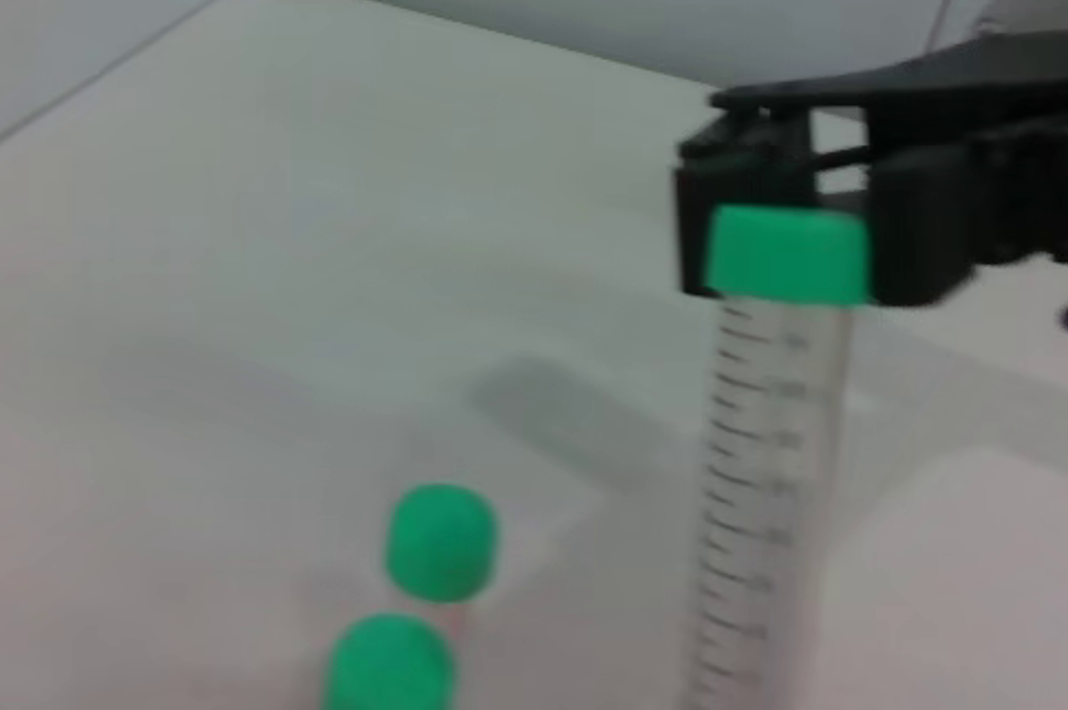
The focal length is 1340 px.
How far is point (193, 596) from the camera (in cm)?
36.9
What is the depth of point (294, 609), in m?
0.372
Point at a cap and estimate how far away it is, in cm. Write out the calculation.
Location: (440, 556)
Edge pixels: (442, 486), (442, 600)
Apparent span = 600 - 486 = 114 px
True span ≈ 2.1 cm
Depth = focal length * true span / apparent span = 1340 * 2.1 / 114 = 24.7 cm
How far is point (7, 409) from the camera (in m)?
0.421
